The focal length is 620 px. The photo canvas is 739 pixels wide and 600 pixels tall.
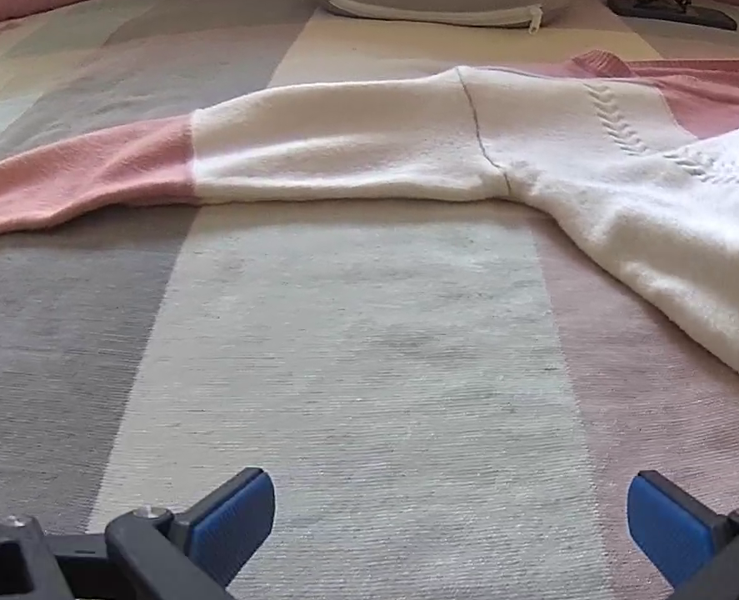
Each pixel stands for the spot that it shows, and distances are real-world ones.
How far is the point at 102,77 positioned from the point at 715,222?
521 mm

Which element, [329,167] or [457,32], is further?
[457,32]

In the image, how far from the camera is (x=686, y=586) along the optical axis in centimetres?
6.8

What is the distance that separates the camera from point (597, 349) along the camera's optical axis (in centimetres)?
23.7

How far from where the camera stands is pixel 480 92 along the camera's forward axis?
371 millimetres

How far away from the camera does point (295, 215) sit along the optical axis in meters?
0.314

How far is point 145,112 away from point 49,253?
180 mm

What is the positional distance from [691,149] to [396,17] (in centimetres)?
37.0

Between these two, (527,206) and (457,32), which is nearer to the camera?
(527,206)

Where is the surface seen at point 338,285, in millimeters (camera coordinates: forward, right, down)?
(272, -14, -6)

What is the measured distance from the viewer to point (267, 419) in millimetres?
220

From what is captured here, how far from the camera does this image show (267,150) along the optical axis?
1.119ft

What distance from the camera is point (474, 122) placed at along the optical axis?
1.181 ft

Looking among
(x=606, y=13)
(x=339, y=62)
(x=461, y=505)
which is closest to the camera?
(x=461, y=505)

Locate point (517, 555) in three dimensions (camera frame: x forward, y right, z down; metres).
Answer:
(0.174, 0.044, 0.078)

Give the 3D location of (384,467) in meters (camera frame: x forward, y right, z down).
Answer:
(0.202, 0.004, 0.056)

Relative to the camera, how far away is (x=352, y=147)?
13.46 inches

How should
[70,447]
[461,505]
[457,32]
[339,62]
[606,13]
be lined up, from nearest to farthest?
1. [461,505]
2. [70,447]
3. [339,62]
4. [457,32]
5. [606,13]

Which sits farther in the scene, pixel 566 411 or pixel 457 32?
pixel 457 32

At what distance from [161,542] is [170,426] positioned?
0.138 meters

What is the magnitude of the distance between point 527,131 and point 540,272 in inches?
4.98

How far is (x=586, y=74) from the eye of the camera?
1.488 feet

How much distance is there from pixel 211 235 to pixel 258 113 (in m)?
0.098
